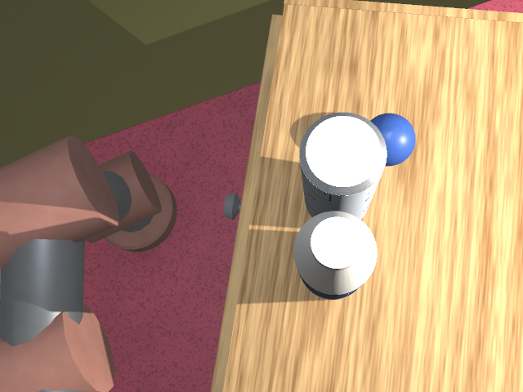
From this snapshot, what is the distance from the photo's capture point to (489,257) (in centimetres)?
44.0

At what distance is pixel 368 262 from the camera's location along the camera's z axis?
0.345m

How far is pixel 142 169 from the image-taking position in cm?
74.4

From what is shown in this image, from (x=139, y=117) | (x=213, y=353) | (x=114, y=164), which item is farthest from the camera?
(x=139, y=117)

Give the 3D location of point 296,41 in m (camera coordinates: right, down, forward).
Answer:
(0.031, -0.140, 0.500)

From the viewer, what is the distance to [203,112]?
0.866m

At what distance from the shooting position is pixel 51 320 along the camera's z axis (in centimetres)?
46.8

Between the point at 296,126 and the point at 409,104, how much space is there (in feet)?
0.323

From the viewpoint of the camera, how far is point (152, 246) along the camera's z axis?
80.9 centimetres

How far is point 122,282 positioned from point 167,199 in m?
0.142

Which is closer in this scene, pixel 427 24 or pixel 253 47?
pixel 427 24

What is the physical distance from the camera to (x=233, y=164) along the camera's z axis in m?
0.841

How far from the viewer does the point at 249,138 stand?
84.8 centimetres

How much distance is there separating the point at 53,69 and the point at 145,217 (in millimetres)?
1403

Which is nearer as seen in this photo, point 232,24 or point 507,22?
point 507,22

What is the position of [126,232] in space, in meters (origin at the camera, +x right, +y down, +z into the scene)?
(-0.195, 0.053, 0.798)

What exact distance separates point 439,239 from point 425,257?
0.061 ft
